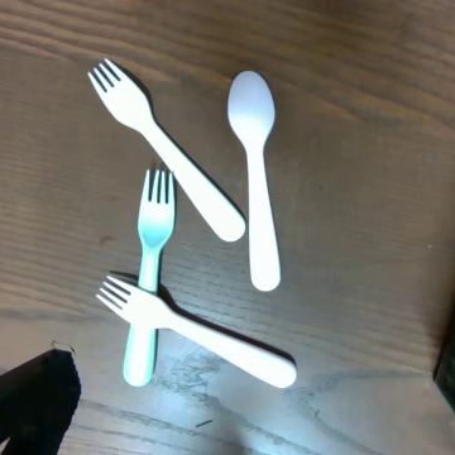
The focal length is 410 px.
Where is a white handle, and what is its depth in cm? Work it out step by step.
Location: (216, 209)
Endpoints: (148, 126), (239, 236)
Span in pixels = √((239 - 148)² + (236 - 126)²) = 143 px
True span ≈ 10.4 cm
Distance from the camera = focal length × true span / span in pixels = 410 × 10.4 / 143 = 29.8 cm
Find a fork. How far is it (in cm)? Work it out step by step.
Location: (121, 94)
Endpoints: (96, 67), (241, 236)
Span in pixels = √((241 - 96)² + (236 - 67)²) = 223 px
True span ≈ 16.1 cm
Distance from the camera = focal length × true span / span in pixels = 410 × 16.1 / 223 = 29.6 cm
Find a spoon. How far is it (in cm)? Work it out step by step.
Location: (250, 105)
Endpoints: (250, 71), (257, 287)
Span in pixels = √((257 - 250)² + (287 - 71)²) = 216 px
True span ≈ 15.9 cm
Distance from the camera = focal length × true span / span in pixels = 410 × 15.9 / 216 = 30.2 cm
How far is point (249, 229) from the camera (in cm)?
30.5
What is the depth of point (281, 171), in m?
0.306
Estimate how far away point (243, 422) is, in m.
0.317
